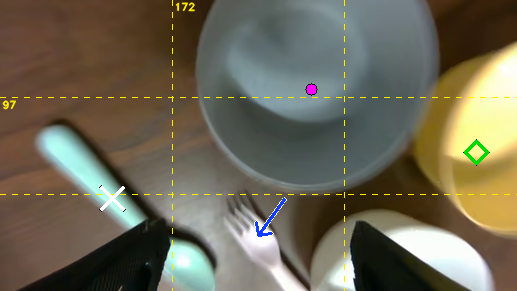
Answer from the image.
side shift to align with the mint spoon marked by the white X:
left by 10 centimeters
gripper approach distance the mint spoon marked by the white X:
7 centimeters
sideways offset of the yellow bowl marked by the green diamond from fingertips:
right by 17 centimeters
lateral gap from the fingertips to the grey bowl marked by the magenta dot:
right by 4 centimeters
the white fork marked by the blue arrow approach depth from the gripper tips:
8 centimeters
